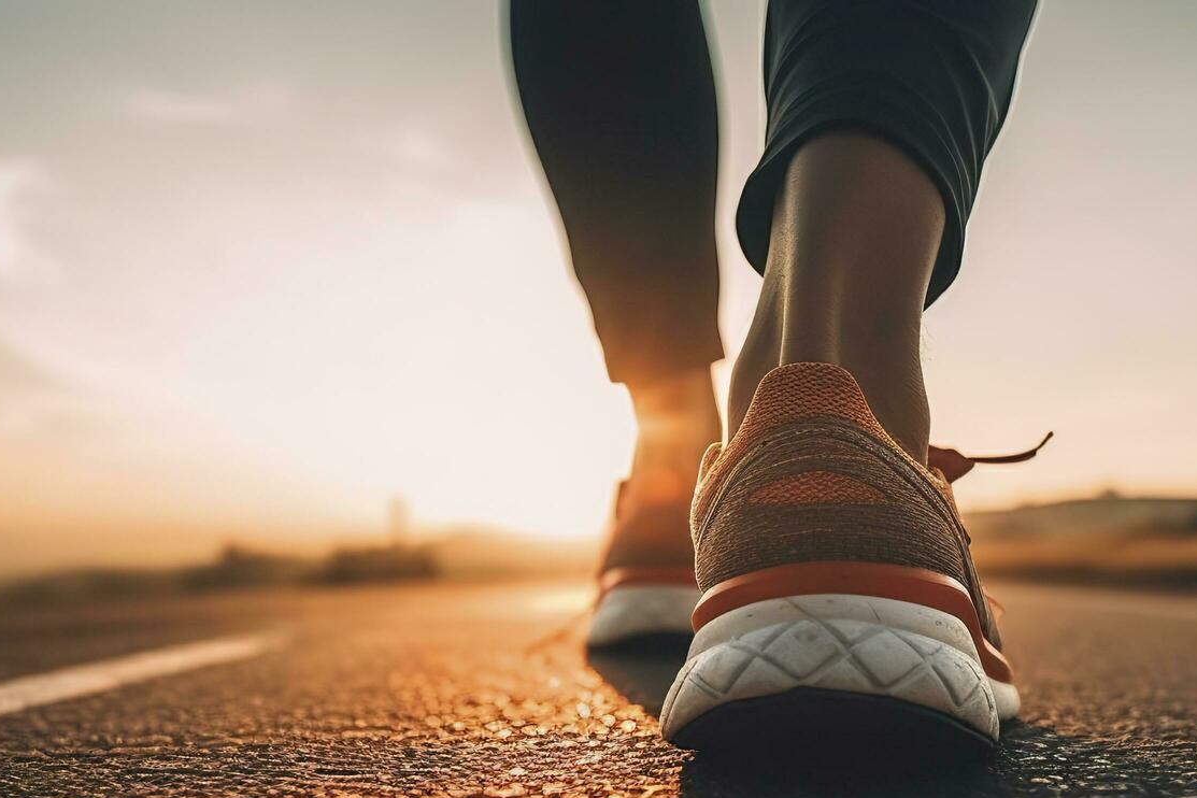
Can you tell if the surface at (856, 36) is more than 810 mm away from the camera? Return a boolean.
false
the camera and the shoe with orange sole trim at pixel (834, 582) more than 200 mm apart? Return a boolean.
true
From the shoelace at pixel (971, 460), how far is the white rubber midsole at pixel (840, 660)?
The direct distance between the shoelace at pixel (971, 460) and the white rubber midsole at pixel (840, 660) works out to 154 mm.
What's the distance between the surface at (856, 36) and the shoe with orange sole trim at pixel (834, 582)?
The surface at (856, 36) and the shoe with orange sole trim at pixel (834, 582) sit about 187 mm from each other.
